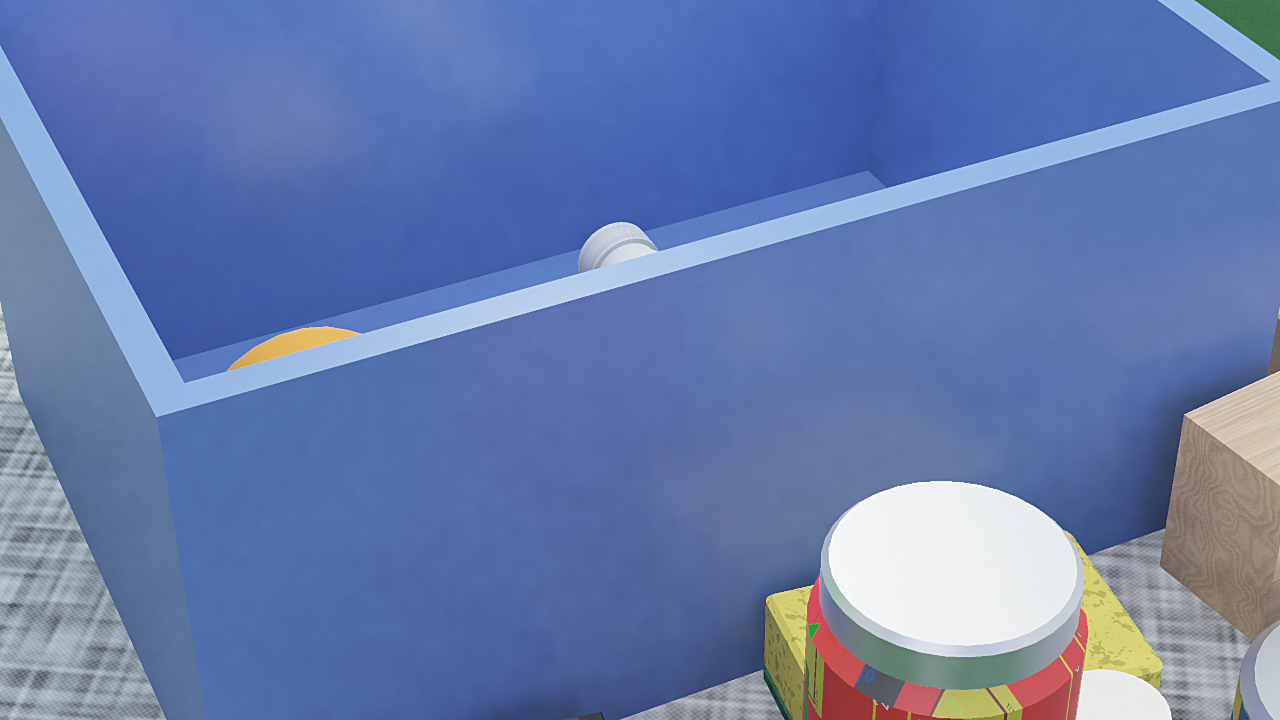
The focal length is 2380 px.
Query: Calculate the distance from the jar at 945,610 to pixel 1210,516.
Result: 238 mm.
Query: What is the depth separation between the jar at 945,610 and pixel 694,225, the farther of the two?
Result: 411 mm.
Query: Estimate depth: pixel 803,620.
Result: 752 mm.
